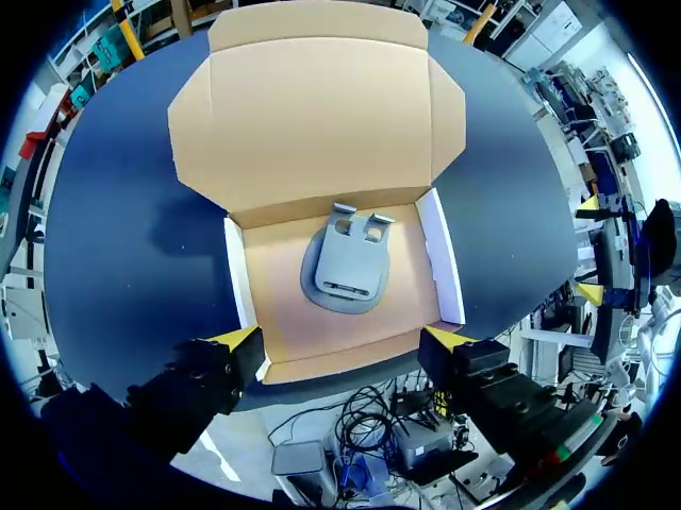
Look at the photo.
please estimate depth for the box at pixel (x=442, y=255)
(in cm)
Roughly 20.7 centimeters from the viewpoint.
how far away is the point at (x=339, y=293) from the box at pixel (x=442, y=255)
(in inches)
Roughly 4.2 inches in a straight line.
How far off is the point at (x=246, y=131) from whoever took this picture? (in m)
0.141 meters from the camera.
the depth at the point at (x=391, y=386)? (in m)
About 0.837 meters.
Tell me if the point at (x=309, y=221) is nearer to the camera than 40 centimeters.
Yes
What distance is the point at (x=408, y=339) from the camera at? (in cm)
I'd estimate 20.0 centimeters.
